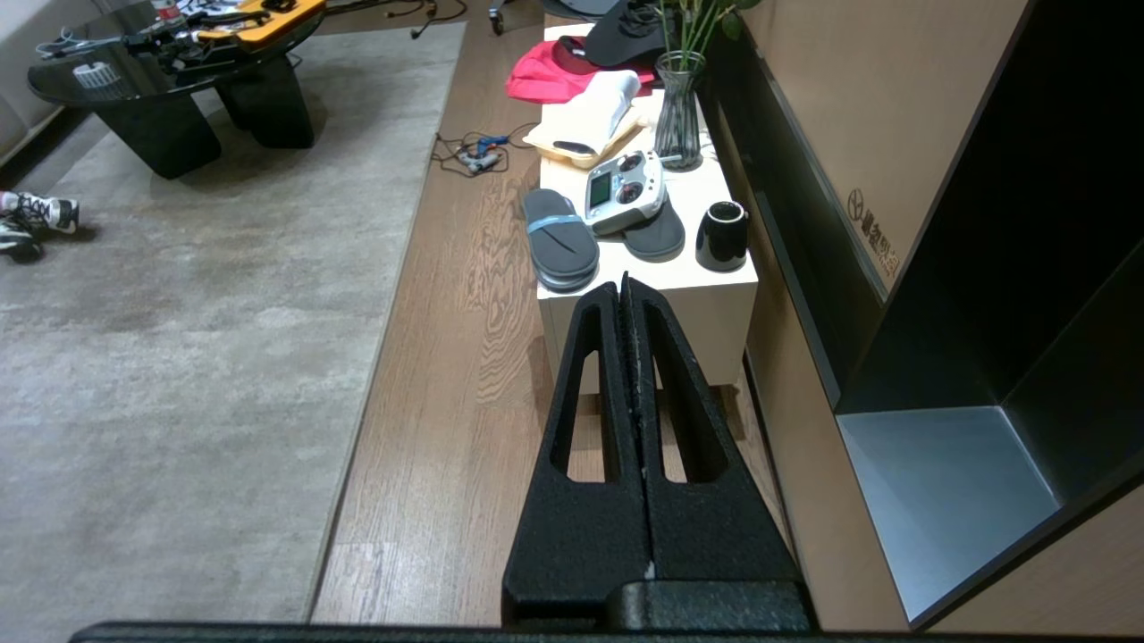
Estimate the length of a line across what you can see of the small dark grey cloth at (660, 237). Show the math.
Real size ≈ 8.1 cm
Opposite edges: (647, 220), (673, 255)
Size in pixels = √((673 - 647)² + (255 - 220)²) = 44 px
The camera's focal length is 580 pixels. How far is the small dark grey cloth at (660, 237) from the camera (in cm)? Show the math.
Distance = focal length · real size / size in pixels = 580 · 8.1 / 44 = 106.8 cm
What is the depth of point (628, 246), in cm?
103.8
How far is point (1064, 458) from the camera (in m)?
0.70
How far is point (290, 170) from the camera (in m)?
2.06
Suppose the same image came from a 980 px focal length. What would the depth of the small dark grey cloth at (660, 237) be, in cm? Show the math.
Distance = focal length · real size / size in pixels = 980 · 8.1 / 44 = 180.4 cm
